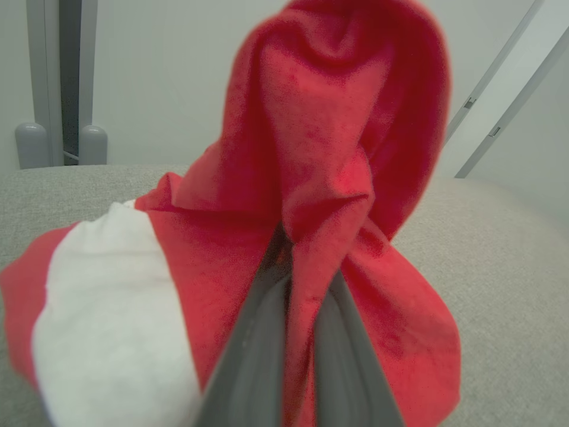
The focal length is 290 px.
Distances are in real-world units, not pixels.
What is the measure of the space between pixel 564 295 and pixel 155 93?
0.664 metres

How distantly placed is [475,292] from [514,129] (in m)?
1.028

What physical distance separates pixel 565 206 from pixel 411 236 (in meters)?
0.886

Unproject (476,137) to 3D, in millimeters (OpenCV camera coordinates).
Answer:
(752, -297, 1078)

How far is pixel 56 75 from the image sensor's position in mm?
414

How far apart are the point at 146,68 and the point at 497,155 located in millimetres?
1167

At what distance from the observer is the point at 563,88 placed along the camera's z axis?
0.831 metres

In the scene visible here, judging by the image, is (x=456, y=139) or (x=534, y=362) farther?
(x=456, y=139)

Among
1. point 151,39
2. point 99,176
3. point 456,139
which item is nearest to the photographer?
point 99,176

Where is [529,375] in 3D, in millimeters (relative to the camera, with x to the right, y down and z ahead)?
(188, 125, 204)

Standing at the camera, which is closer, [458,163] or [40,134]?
[40,134]

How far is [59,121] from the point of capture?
45.7 centimetres

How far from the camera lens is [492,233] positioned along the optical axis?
0.401 metres

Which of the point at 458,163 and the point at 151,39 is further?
the point at 458,163

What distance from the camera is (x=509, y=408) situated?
175 mm

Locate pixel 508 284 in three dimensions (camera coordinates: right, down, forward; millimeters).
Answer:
(248, 79, 301)

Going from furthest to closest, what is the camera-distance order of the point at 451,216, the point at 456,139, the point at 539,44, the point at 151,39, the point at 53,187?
the point at 456,139
the point at 539,44
the point at 151,39
the point at 451,216
the point at 53,187

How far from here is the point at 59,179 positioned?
23.0cm

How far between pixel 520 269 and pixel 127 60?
2.048ft

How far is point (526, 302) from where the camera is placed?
11.24 inches

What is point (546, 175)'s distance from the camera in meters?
0.872

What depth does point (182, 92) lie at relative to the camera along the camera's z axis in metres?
0.517

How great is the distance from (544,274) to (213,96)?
1.963 ft
